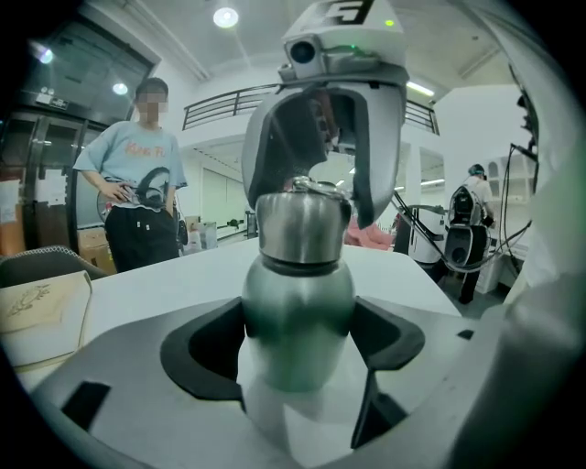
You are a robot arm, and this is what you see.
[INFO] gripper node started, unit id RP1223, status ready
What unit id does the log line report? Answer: The log line reports the unit id RP1223.
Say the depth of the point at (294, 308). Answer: The camera is 68 mm from the point at (294, 308).
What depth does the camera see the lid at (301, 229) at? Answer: The depth is 68 mm.
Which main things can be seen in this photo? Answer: A metal bottle, a white table, a gripper, a book or pad, and people
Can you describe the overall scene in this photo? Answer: A wide-angle view shows a bright indoor room with a white table and robotic gripper parts in the foreground. A person stands on the left with a hand on the hip, and another person is further back on the right. A railing runs along an upper level behind them.
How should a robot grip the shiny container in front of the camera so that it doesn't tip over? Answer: Close the jaws evenly around the middle of its body and keep it upright while lifting.
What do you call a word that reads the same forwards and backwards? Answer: A palindrome
